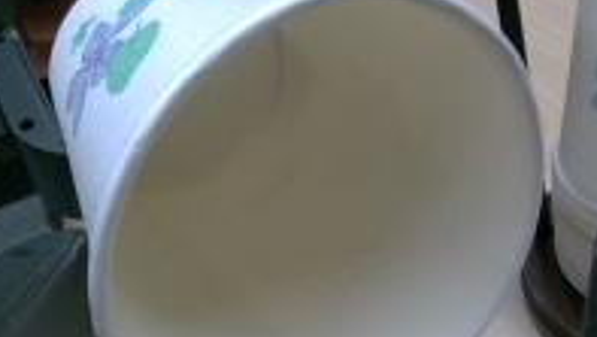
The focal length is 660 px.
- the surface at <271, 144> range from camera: 14.6 cm
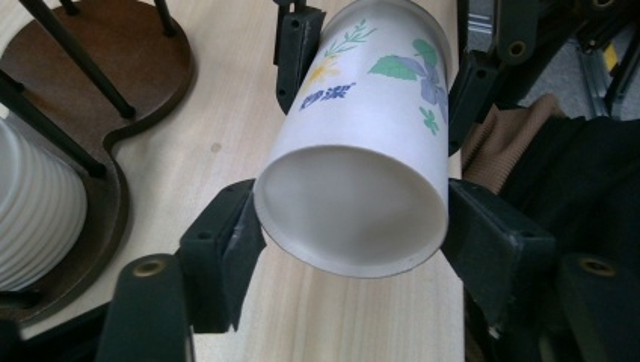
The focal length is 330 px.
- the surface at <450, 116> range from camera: 11.8 cm
